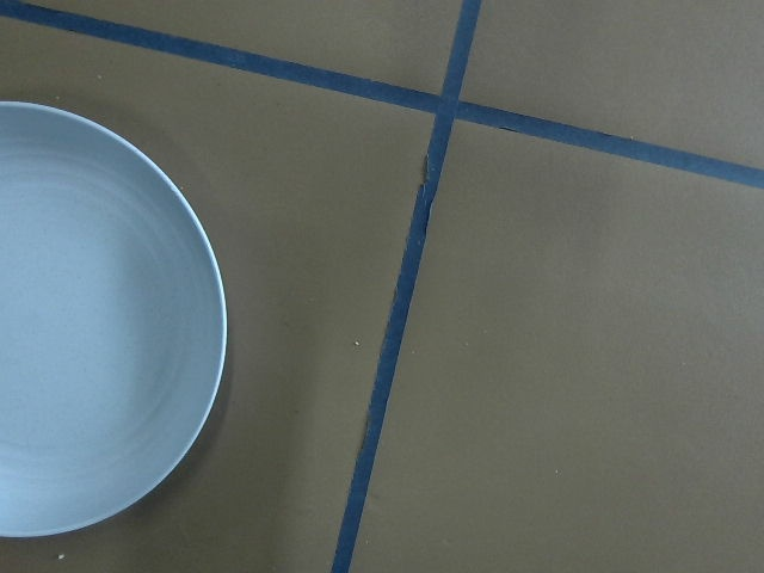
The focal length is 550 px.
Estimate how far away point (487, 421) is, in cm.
31.9
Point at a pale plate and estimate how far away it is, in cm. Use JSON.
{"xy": [112, 305], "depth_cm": 30.8}
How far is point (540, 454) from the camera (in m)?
0.320
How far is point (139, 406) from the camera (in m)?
0.308
